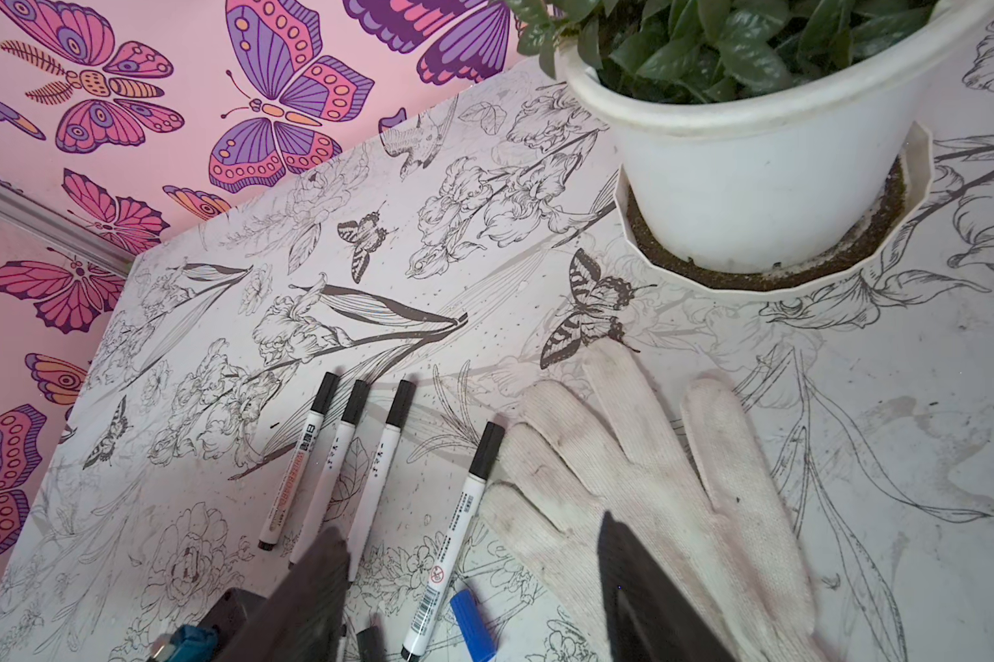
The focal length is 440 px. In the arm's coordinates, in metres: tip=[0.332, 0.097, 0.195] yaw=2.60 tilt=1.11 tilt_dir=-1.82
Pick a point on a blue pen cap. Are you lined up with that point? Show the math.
Blue pen cap: pixel (479, 642)
Spot straight below the gripper: (645, 584)
Error right in the picture: about -0.092 m
Error up in the picture: about -0.026 m
Picture right, in the arm's axes = (cos(yaw), sin(yaw)) = (cos(2.60), sin(2.60)) = (-0.857, 0.516)
Picture up, in the arm's axes = (-sin(yaw), cos(yaw)) = (-0.516, -0.857)
Move = error right * picture right + error up * picture up = -0.092 * (-0.857, 0.516) + (-0.026) * (-0.516, -0.857) = (0.092, -0.025) m
Goal = tip + move = (0.332, 0.097) + (0.092, -0.025) = (0.424, 0.072) m
Distance to move = sqrt(0.092^2 + (-0.025)^2) = 0.095 m
Lined up (within 0.02 m)? 0.095 >= 0.02, so no
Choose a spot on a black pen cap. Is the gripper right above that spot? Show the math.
Black pen cap: pixel (488, 447)
Spot straight below the gripper: (645, 584)
Error right in the picture: about -0.082 m
Error up in the picture: about 0.073 m
Picture right, in the arm's axes = (cos(yaw), sin(yaw)) = (cos(2.60), sin(2.60)) = (-0.857, 0.516)
Picture up, in the arm's axes = (-sin(yaw), cos(yaw)) = (-0.516, -0.857)
Move = error right * picture right + error up * picture up = -0.082 * (-0.857, 0.516) + 0.073 * (-0.516, -0.857) = (0.033, -0.105) m
Goal = tip + move = (0.332, 0.097) + (0.033, -0.105) = (0.365, -0.008) m
Distance to move = sqrt(0.033^2 + (-0.105)^2) = 0.110 m
Lined up (within 0.02 m)? 0.110 >= 0.02, so no
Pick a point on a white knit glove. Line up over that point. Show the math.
White knit glove: pixel (575, 471)
Spot straight below the gripper: (645, 584)
Error right in the picture: about -0.028 m
Error up in the picture: about 0.054 m
Picture right, in the arm's axes = (cos(yaw), sin(yaw)) = (cos(2.60), sin(2.60)) = (-0.857, 0.516)
Picture up, in the arm's axes = (-sin(yaw), cos(yaw)) = (-0.516, -0.857)
Move = error right * picture right + error up * picture up = -0.028 * (-0.857, 0.516) + 0.054 * (-0.516, -0.857) = (-0.004, -0.061) m
Goal = tip + move = (0.332, 0.097) + (-0.004, -0.061) = (0.328, 0.036) m
Distance to move = sqrt((-0.004)^2 + (-0.061)^2) = 0.061 m
Lined up to begin with (within 0.02 m)? 0.061 >= 0.02, so no
